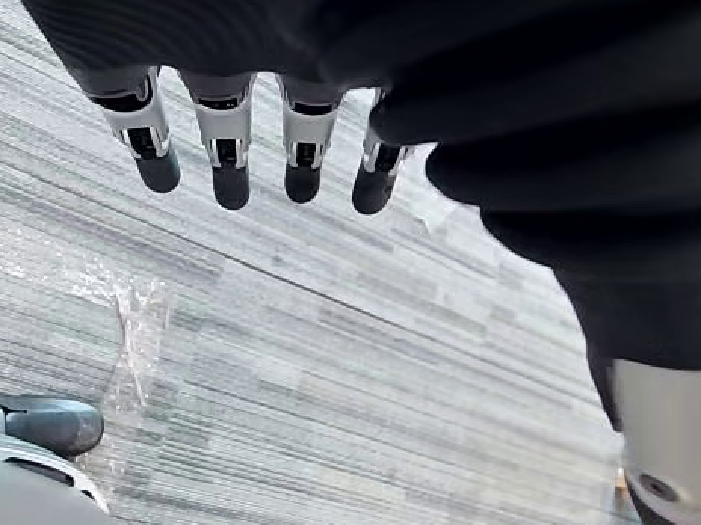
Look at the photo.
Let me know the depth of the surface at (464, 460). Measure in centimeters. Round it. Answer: The depth is 77 cm.
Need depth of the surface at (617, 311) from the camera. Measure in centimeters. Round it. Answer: I'd estimate 7 cm.
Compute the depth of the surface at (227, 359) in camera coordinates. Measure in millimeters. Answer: 611 mm from the camera.
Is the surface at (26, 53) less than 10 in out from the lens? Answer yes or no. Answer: no
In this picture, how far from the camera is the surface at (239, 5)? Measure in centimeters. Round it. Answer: About 7 cm from the camera.
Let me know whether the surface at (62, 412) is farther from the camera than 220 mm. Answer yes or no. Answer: yes
